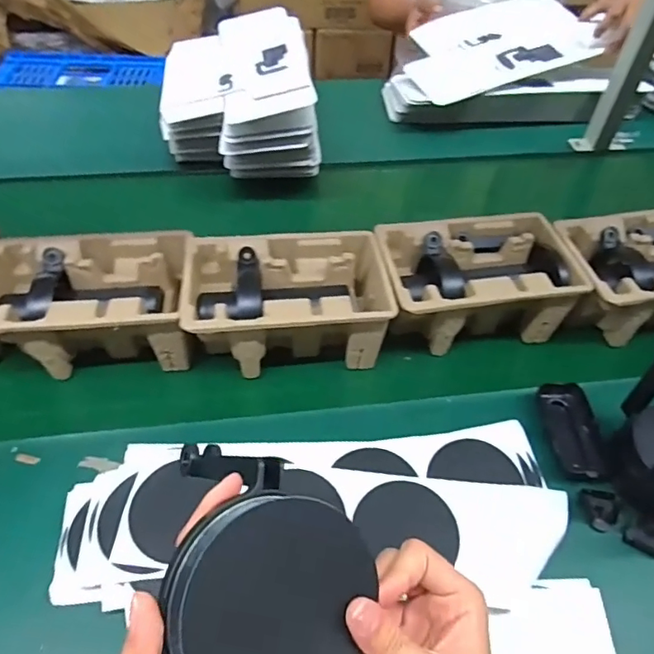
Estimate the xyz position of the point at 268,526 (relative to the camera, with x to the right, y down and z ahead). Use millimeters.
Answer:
(-28, 95, 247)

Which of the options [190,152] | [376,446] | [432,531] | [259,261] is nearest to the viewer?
[432,531]

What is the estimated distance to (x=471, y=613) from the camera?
0.881 ft

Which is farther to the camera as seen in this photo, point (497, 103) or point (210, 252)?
point (497, 103)

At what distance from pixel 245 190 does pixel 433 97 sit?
0.419 meters

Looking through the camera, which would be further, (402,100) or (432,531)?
(402,100)

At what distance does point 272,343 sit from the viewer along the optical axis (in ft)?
2.020

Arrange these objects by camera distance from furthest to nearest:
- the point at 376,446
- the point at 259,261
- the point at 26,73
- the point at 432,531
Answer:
1. the point at 26,73
2. the point at 259,261
3. the point at 376,446
4. the point at 432,531

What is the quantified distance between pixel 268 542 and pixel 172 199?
2.568ft

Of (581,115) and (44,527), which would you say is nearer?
(44,527)

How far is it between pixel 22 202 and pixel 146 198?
15.71 inches

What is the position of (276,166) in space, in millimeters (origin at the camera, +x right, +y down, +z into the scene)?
(-85, -270, 871)

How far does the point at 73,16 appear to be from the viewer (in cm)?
155.0

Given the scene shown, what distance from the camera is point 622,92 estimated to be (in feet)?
3.020

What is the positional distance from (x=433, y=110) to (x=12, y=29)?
1.476 meters

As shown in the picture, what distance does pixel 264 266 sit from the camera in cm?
59.5

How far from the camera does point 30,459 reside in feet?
1.735

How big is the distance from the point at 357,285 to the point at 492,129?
1.906ft

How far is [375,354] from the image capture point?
610mm

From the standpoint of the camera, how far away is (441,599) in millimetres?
276

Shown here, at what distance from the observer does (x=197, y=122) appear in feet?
2.825

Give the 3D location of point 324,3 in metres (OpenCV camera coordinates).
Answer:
(-0.009, -1.024, 1.643)

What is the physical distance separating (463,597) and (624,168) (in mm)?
999
